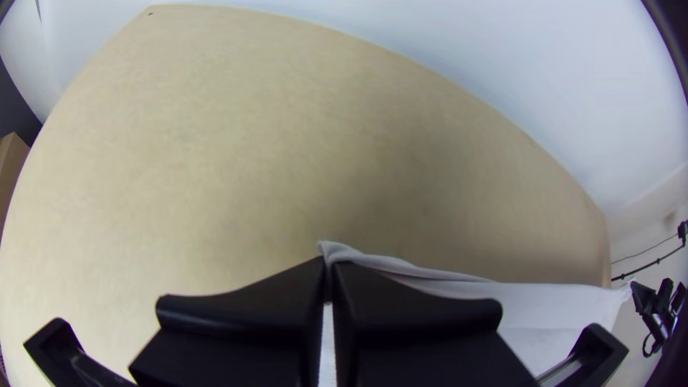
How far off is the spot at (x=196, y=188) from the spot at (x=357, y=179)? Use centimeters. ~10.6 cm
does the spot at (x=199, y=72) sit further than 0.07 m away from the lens Yes
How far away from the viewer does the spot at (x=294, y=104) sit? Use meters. Maybe 0.179 m.
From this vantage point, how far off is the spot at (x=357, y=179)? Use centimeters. Looks like 17.0 cm.
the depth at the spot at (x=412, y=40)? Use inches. About 9.8 in from the camera.
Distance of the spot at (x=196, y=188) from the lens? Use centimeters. Close to 13.7 cm.
